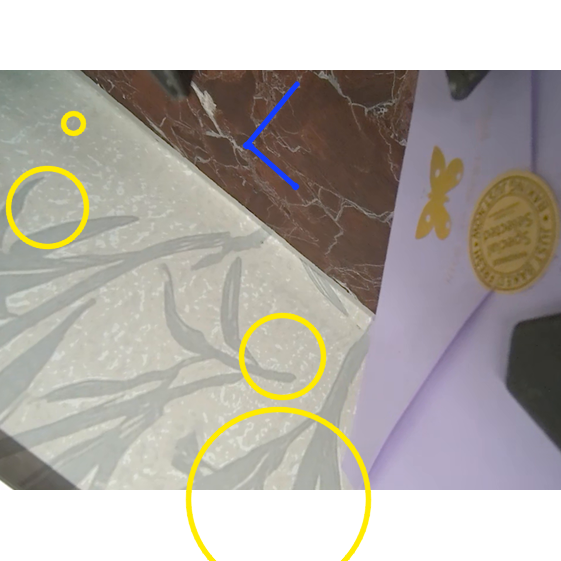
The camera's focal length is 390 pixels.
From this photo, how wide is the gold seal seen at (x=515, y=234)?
0.022 meters.

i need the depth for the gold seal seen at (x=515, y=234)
0.089 meters.

